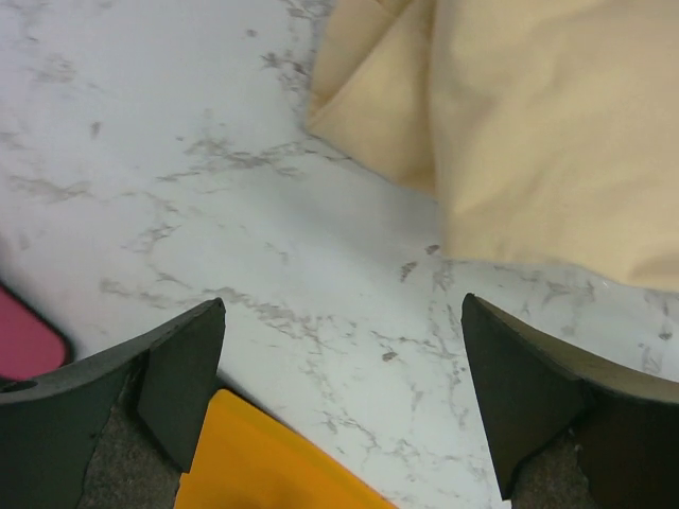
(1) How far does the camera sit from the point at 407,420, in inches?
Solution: 11.5
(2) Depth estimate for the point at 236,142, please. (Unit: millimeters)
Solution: 263
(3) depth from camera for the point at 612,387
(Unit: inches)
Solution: 2.8
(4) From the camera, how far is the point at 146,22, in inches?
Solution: 10.0
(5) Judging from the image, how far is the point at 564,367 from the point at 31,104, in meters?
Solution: 0.349
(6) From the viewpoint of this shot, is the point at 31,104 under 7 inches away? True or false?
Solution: False.
